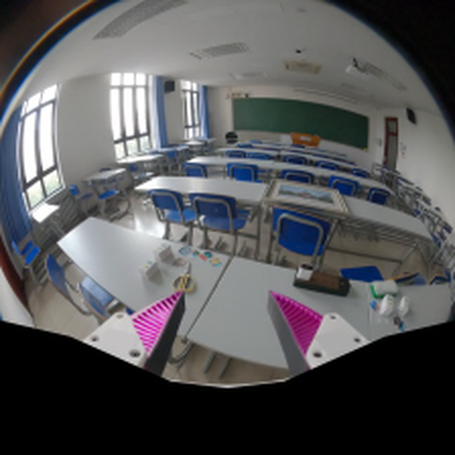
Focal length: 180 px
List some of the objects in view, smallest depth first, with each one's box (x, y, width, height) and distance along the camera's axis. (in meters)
1. yellow scissors: [173, 262, 22, 30]; 0.627 m
2. blue chair: [339, 266, 45, 16]; 0.973 m
3. blue chair: [270, 207, 61, 61]; 1.066 m
4. framed landscape picture: [266, 179, 81, 34]; 1.304 m
5. blue chair: [189, 193, 61, 61]; 1.374 m
6. blue chair: [148, 189, 47, 57]; 1.520 m
7. blue chair: [329, 175, 31, 22]; 1.648 m
8. blue chair: [280, 169, 35, 16]; 1.796 m
9. blue chair: [228, 162, 34, 21]; 2.109 m
10. blue chair: [183, 162, 24, 17]; 2.196 m
11. blue curtain: [152, 75, 17, 73]; 4.189 m
12. green chalkboard: [234, 98, 136, 50]; 5.673 m

